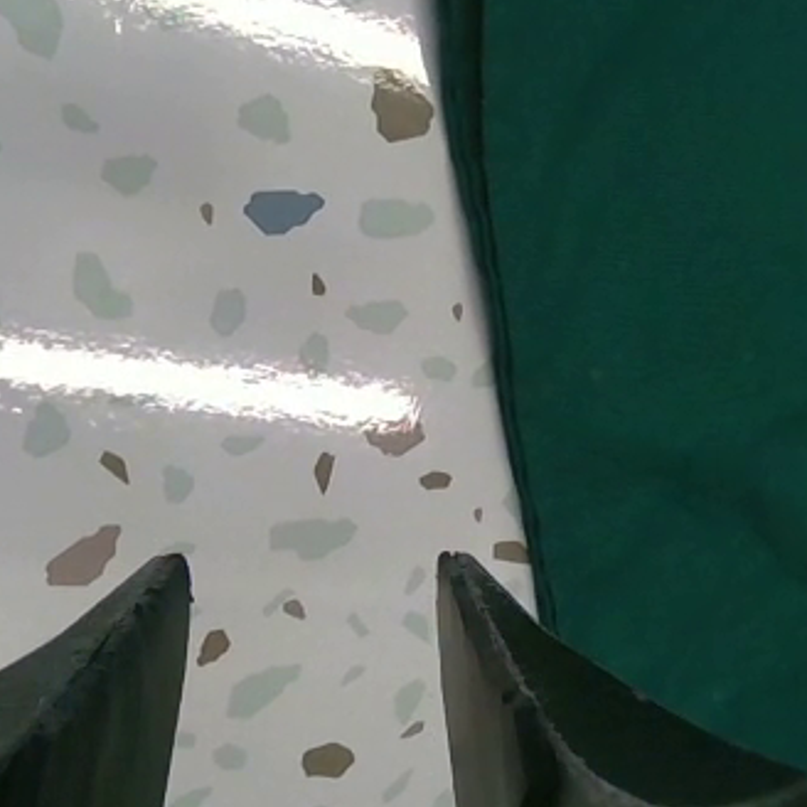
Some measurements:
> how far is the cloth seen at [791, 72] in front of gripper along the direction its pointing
around 17.0 centimeters
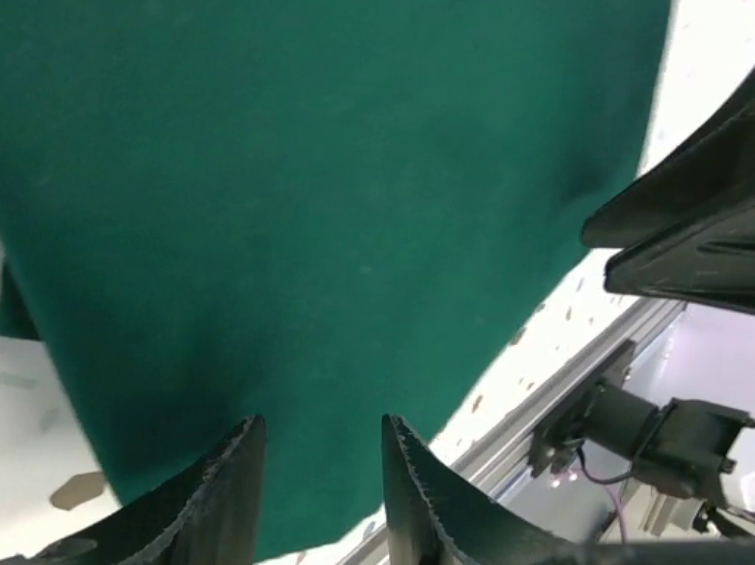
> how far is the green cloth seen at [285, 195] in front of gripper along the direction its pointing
around 4.3 centimeters
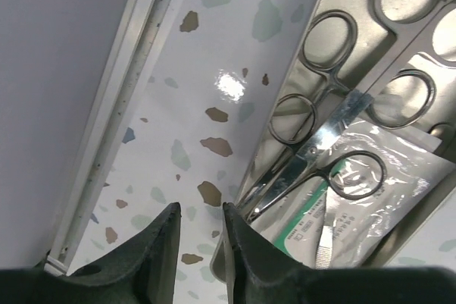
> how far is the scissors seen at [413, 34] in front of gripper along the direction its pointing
around 4.5 centimeters
